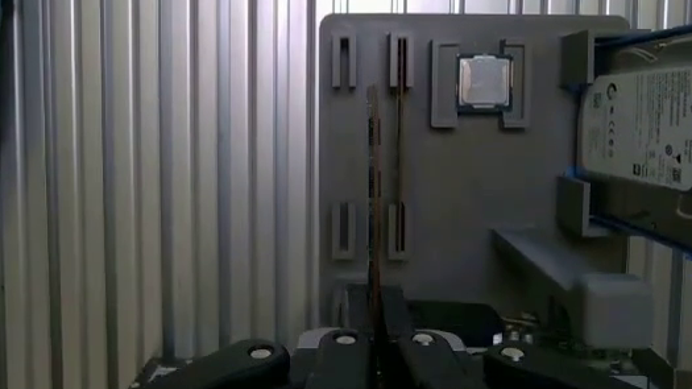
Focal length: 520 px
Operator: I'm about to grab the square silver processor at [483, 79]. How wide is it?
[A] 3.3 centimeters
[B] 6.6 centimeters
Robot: [A]
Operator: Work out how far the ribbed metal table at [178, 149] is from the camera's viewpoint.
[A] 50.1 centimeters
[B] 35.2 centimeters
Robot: [B]
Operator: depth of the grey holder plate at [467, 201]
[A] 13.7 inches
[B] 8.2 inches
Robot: [A]
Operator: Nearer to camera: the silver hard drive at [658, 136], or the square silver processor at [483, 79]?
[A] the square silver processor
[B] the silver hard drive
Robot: [B]
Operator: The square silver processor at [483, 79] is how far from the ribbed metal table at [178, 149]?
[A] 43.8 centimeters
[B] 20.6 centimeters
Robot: [B]
